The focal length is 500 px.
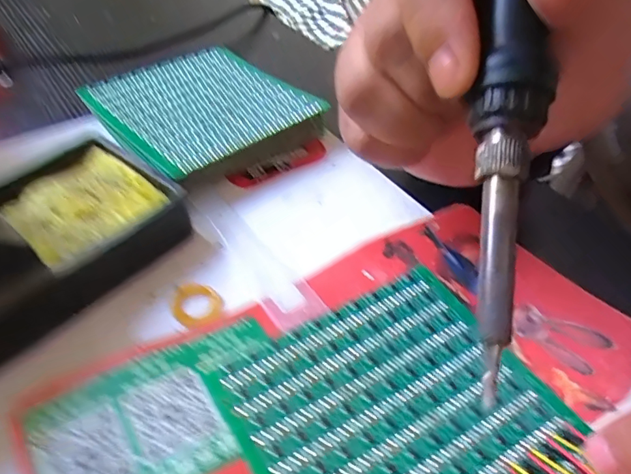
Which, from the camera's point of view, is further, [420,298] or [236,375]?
[420,298]

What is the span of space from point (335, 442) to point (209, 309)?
69mm

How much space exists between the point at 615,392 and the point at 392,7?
0.138 metres

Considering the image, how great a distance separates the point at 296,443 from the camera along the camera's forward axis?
145mm

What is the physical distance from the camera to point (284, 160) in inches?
10.17

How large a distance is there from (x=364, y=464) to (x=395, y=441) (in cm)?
1.2

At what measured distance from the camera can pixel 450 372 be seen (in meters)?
0.169

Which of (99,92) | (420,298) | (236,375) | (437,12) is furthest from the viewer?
(99,92)

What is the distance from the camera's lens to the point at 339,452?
0.146m

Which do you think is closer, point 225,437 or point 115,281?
point 225,437

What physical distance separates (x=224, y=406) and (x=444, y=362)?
0.074 metres

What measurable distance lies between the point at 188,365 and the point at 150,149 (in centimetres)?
11.0

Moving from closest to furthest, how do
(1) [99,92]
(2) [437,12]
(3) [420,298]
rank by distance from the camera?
(2) [437,12]
(3) [420,298]
(1) [99,92]

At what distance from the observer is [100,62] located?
0.962ft

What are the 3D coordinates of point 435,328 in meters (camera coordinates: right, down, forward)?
(0.042, 0.032, 0.180)

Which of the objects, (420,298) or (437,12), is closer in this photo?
(437,12)

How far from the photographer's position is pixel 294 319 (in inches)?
7.32

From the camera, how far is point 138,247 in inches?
7.57

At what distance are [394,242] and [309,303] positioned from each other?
0.148 ft

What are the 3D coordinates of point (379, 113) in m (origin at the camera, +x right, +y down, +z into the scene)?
(0.020, -0.039, 0.159)

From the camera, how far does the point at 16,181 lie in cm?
20.7

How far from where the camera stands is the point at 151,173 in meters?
0.213

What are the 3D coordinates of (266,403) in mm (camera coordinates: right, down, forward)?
(-15, 51, 153)
